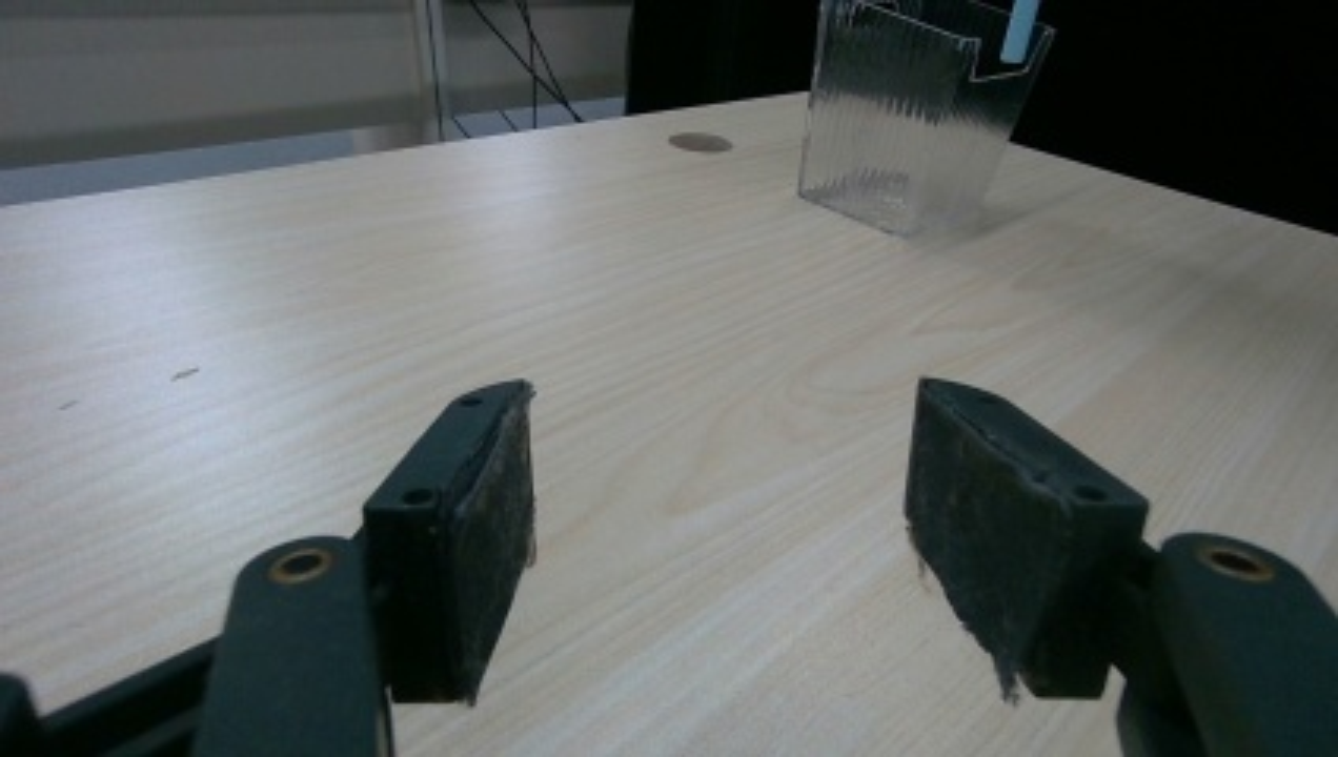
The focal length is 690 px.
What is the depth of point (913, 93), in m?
0.35
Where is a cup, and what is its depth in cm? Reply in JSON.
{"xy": [916, 121], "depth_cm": 35.7}
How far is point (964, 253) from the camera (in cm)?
38.5
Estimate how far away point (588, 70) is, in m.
1.76
